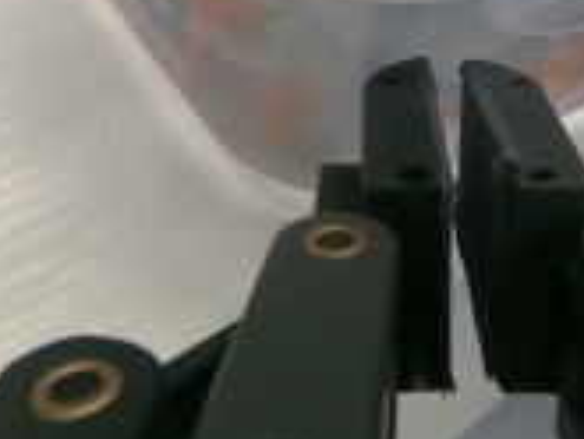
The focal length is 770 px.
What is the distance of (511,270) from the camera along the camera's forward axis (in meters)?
0.080

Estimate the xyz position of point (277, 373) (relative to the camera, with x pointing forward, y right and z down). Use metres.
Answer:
(0.061, -0.001, 0.012)

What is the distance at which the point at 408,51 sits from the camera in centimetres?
11.2

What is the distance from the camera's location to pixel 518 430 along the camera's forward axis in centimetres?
33.7

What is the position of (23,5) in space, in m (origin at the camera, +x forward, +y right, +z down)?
(0.162, -0.055, -0.044)

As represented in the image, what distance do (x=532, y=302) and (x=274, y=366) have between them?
0.109 feet

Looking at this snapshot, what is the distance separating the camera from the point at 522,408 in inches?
13.51

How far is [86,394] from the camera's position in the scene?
0.217 ft

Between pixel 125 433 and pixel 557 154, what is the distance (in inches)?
2.09

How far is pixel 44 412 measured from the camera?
0.062 meters

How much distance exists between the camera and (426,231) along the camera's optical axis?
81mm

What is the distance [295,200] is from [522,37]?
51mm

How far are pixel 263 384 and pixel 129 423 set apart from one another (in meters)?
0.010

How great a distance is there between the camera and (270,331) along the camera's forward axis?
0.216 ft

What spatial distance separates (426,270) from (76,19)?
0.111 metres

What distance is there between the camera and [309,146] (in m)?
0.129

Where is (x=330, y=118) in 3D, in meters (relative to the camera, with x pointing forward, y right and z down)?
(0.121, 0.006, -0.016)
